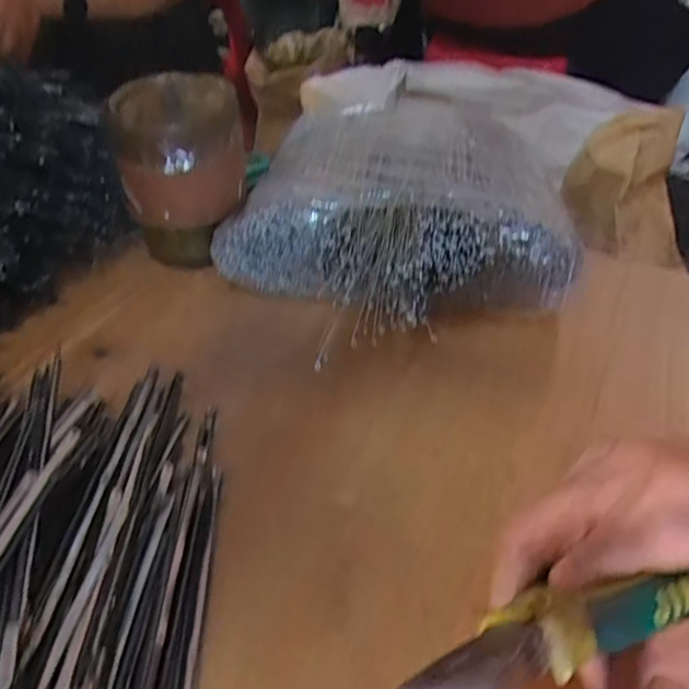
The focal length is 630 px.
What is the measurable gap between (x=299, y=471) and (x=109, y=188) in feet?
0.85

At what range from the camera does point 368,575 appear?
0.27 meters

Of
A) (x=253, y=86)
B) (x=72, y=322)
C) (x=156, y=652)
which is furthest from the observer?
(x=253, y=86)

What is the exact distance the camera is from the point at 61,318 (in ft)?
1.33

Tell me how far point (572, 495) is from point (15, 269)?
0.34m

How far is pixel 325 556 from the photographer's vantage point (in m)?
0.28

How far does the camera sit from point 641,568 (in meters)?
0.20

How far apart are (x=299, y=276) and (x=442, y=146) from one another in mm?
138

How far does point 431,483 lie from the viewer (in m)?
0.30

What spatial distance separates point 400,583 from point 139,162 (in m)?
0.29

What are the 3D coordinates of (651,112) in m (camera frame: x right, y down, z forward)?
(0.252, -0.191, 0.513)

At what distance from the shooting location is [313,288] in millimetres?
406

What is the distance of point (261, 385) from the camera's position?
1.144ft

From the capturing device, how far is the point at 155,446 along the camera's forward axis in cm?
31.7

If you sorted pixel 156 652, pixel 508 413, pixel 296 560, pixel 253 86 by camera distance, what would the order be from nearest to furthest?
pixel 156 652, pixel 296 560, pixel 508 413, pixel 253 86

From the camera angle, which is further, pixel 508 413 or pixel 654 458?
pixel 508 413

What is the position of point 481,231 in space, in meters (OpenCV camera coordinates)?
(0.076, -0.063, 0.346)

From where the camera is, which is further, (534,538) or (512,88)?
(512,88)

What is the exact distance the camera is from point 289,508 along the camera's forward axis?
0.30 m

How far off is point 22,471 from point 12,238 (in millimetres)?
184

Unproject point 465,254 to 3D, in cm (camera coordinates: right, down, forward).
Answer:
(6.8, -5.0, 35.0)

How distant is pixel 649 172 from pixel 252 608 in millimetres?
453

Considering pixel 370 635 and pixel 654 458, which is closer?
pixel 654 458
